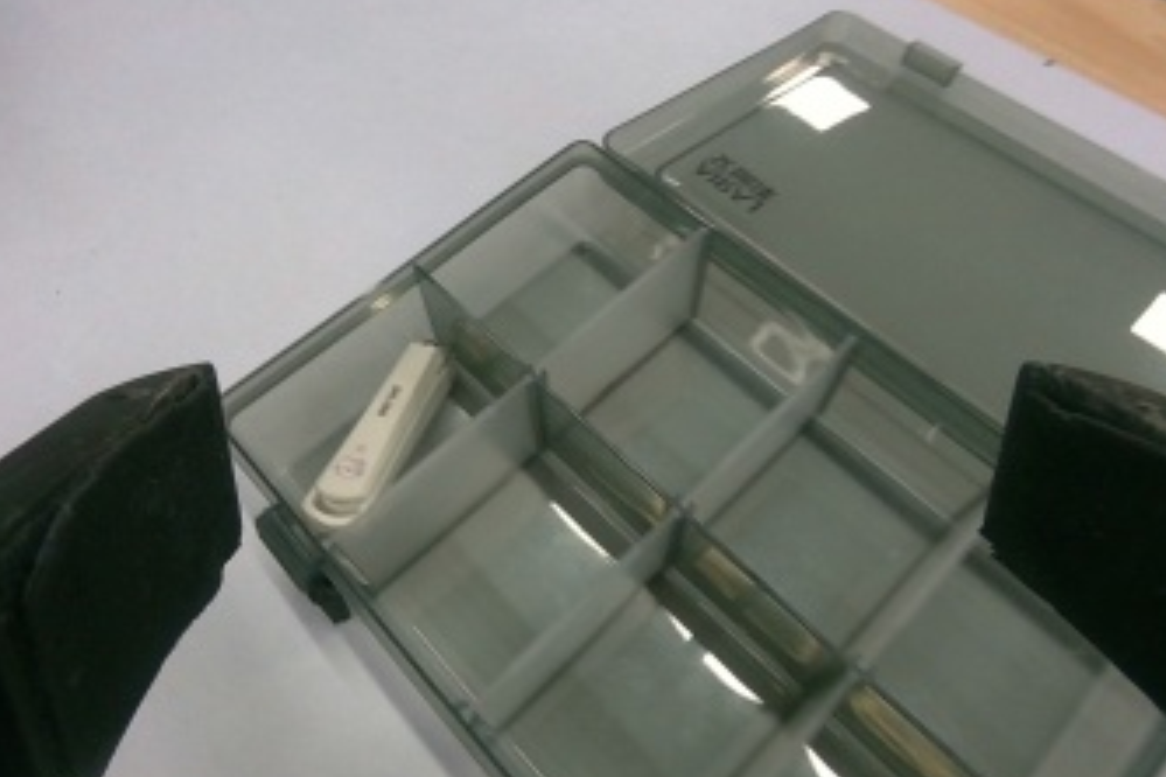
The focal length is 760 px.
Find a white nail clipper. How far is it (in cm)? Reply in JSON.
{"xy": [393, 421], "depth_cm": 19.1}
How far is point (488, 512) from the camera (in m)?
0.212
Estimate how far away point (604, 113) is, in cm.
28.5
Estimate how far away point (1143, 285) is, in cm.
23.5
